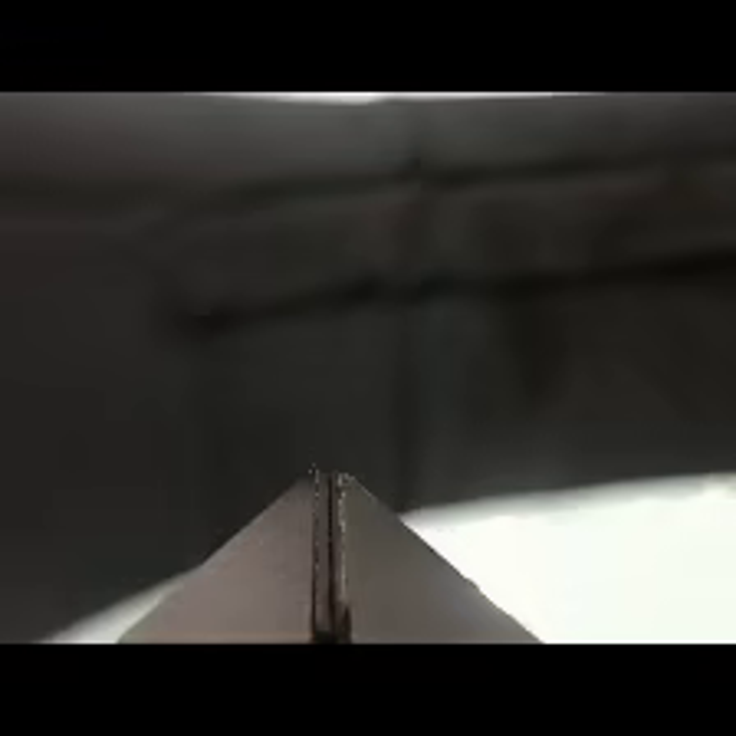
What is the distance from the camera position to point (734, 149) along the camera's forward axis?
32.2cm

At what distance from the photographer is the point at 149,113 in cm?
26.5
